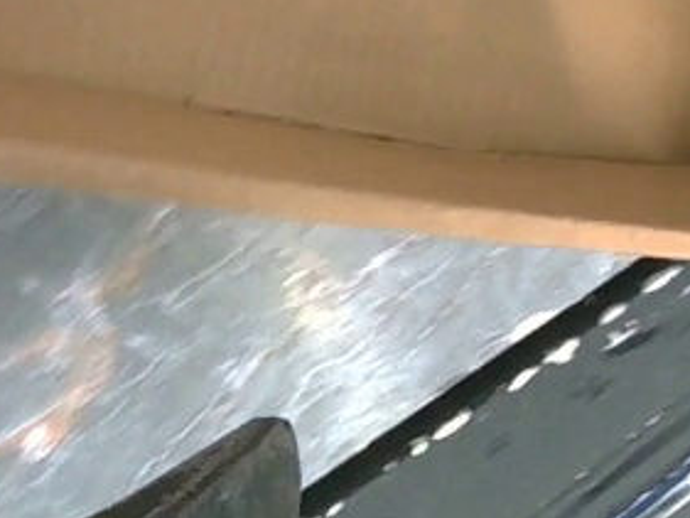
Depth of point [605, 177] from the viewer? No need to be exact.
21cm

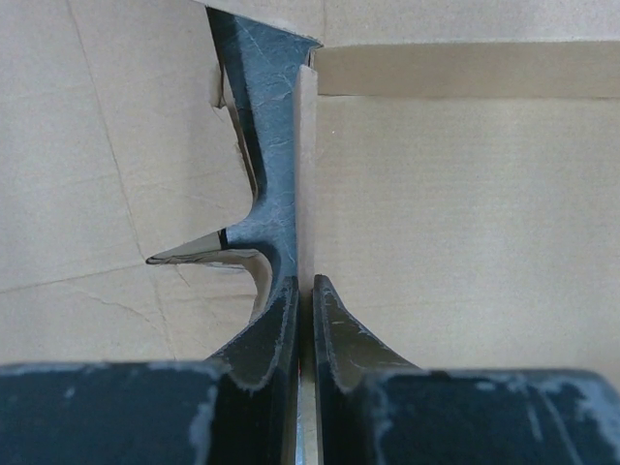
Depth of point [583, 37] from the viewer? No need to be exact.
16cm

